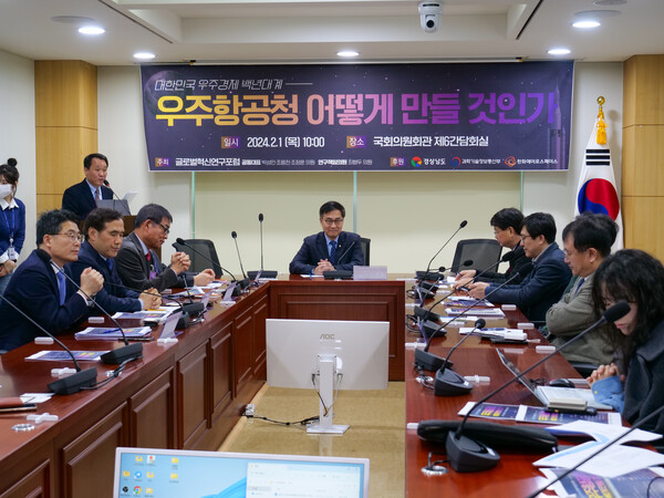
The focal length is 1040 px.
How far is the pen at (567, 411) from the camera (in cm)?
289.3
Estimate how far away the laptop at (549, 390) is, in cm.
310.6
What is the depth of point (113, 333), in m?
4.55
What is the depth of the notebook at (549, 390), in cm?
310.6
